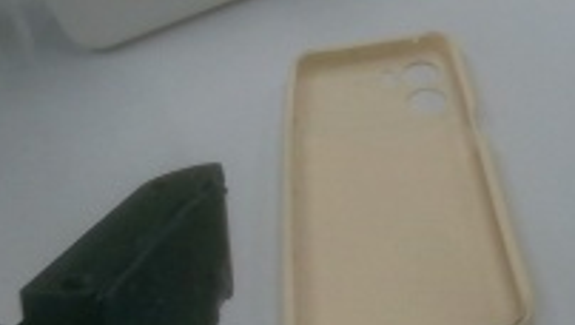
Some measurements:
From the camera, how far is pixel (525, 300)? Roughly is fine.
It's 19 centimetres away.
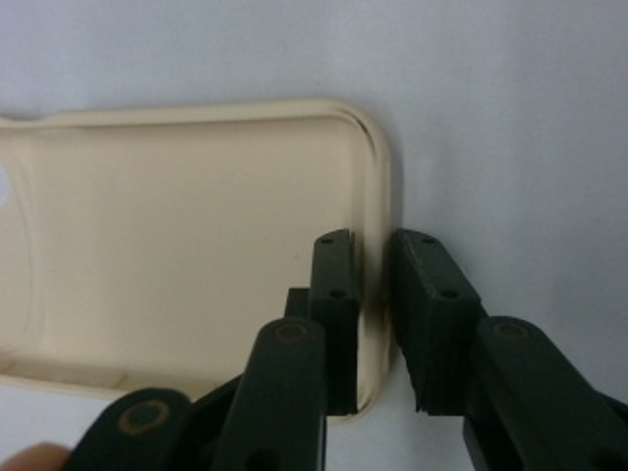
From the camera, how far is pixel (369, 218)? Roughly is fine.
It's 11 centimetres away.
